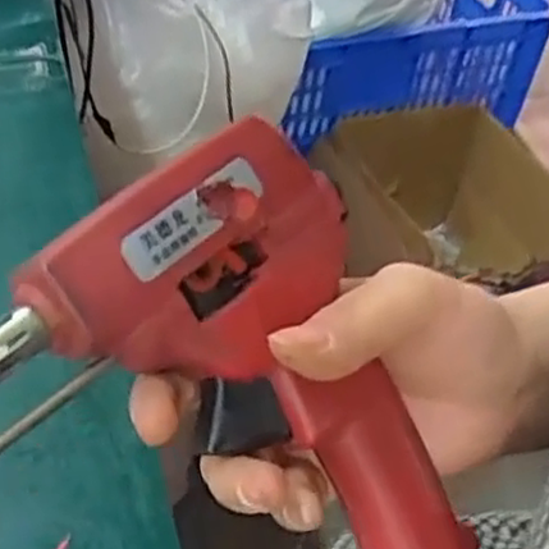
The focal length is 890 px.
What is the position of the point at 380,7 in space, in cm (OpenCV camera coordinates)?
(14.1, -36.3, 129.7)

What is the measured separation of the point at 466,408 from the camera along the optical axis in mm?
281

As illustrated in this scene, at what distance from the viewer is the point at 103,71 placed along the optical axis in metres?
0.840

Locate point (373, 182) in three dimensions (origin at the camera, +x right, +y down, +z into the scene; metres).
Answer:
(0.145, -0.136, 1.392)

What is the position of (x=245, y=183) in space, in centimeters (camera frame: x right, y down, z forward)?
(-0.8, -2.4, 23.8)

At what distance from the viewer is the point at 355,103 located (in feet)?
4.510

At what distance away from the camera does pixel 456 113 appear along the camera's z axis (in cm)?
142.1

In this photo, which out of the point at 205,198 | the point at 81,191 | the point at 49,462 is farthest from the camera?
the point at 81,191

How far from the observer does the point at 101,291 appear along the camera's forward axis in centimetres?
21.2

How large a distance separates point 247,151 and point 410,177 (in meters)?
1.214

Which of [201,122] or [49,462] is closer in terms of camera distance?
[49,462]

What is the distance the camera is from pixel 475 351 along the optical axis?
0.271 m

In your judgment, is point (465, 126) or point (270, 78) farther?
point (465, 126)

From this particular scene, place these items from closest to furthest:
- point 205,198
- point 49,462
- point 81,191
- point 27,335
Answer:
point 27,335 → point 205,198 → point 49,462 → point 81,191

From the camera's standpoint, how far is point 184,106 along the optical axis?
0.908 metres

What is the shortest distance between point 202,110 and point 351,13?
17.08 inches

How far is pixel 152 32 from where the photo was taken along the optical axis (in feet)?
2.892

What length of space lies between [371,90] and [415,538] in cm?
116.3

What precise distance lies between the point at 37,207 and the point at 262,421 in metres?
0.257

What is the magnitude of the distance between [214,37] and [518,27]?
63.8 centimetres

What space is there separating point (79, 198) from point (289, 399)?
0.835 ft

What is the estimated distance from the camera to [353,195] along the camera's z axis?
1.390m

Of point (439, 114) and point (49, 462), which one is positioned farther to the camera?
point (439, 114)
